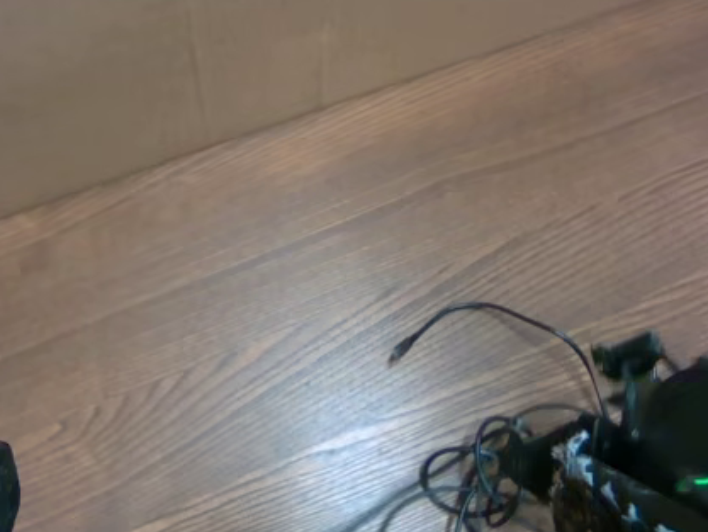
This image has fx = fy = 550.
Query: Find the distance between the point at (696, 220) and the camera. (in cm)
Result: 68.9 cm
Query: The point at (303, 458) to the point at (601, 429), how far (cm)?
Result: 27.2 cm
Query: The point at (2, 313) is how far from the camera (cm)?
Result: 55.3 cm
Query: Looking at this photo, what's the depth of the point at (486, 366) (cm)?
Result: 58.3 cm
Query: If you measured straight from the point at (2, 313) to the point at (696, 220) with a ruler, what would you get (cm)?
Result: 79.4 cm
